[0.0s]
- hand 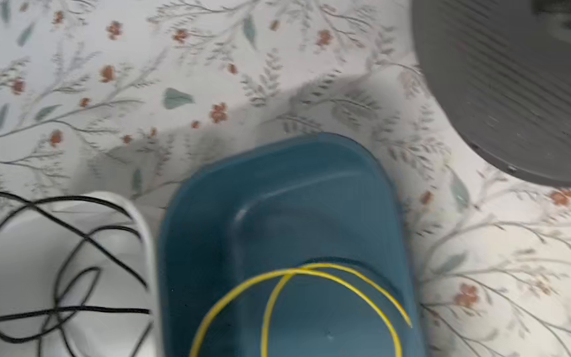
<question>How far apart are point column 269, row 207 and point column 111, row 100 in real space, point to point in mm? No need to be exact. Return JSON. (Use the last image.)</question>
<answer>{"answer_mm": 186}</answer>
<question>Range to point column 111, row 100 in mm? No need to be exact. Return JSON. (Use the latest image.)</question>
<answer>{"answer_mm": 455}</answer>
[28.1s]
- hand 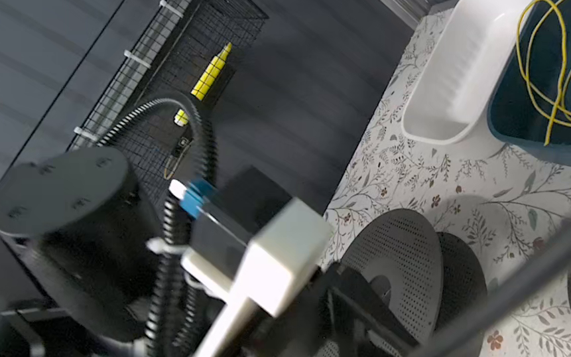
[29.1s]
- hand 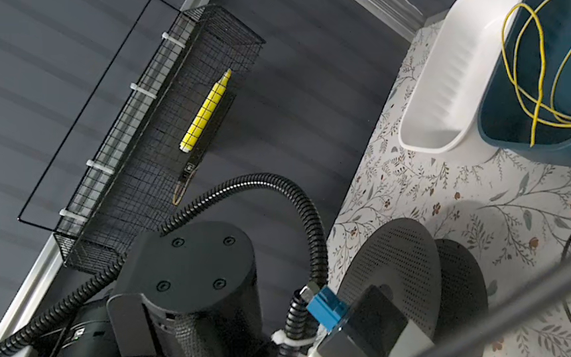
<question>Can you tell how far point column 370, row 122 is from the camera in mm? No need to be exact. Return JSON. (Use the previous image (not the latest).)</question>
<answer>{"answer_mm": 890}</answer>
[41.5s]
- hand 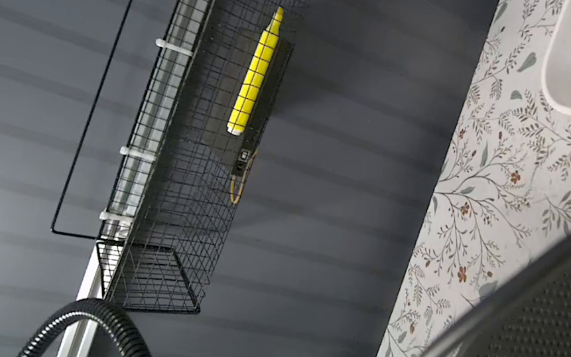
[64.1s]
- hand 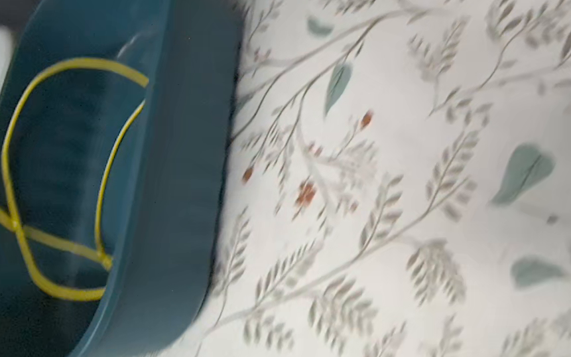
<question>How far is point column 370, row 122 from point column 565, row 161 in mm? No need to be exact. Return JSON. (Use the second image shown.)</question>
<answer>{"answer_mm": 549}</answer>
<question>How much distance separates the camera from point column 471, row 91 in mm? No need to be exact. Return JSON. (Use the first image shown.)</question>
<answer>{"answer_mm": 238}</answer>
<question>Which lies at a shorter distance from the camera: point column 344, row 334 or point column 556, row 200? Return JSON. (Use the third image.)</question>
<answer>{"answer": "point column 344, row 334"}</answer>
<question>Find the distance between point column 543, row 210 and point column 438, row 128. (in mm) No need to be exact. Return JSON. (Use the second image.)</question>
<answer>{"answer_mm": 220}</answer>
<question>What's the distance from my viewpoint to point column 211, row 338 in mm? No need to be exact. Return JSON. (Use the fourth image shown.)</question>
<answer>{"answer_mm": 677}</answer>
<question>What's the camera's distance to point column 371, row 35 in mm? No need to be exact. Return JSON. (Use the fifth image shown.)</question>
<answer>{"answer_mm": 249}</answer>
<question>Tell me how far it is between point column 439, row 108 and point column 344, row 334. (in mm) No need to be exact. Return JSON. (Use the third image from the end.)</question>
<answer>{"answer_mm": 481}</answer>
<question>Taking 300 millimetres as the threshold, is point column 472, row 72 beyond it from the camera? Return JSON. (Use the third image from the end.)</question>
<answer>{"answer": true}</answer>
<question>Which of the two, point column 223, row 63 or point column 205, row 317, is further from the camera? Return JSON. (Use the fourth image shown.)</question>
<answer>{"answer": "point column 205, row 317"}</answer>
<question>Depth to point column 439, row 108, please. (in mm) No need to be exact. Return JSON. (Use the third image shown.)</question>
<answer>{"answer_mm": 612}</answer>
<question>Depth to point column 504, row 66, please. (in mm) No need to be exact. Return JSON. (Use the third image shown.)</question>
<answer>{"answer_mm": 446}</answer>
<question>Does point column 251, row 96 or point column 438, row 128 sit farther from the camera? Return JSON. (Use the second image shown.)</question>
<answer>{"answer": "point column 251, row 96"}</answer>
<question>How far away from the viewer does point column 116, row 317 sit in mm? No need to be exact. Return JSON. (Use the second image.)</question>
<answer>{"answer_mm": 253}</answer>
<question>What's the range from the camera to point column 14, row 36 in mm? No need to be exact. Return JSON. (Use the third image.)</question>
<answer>{"answer_mm": 747}</answer>
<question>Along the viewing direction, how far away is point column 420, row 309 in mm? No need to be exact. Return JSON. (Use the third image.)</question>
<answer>{"answer_mm": 409}</answer>
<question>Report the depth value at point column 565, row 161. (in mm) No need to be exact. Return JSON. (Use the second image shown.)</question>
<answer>{"answer_mm": 354}</answer>
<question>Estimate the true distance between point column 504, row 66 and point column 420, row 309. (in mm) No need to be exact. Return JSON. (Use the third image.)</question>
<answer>{"answer_mm": 260}</answer>
